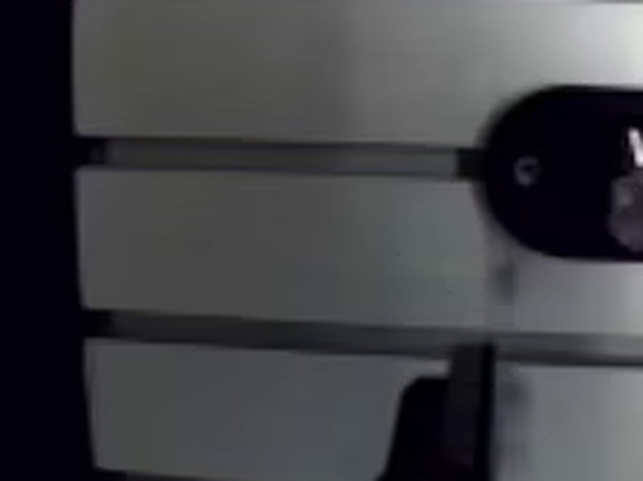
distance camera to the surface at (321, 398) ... 12 inches.
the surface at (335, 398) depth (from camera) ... 12 inches.
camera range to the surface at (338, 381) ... 12 inches.
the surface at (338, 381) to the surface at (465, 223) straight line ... 2 inches.
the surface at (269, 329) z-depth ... 12 inches.
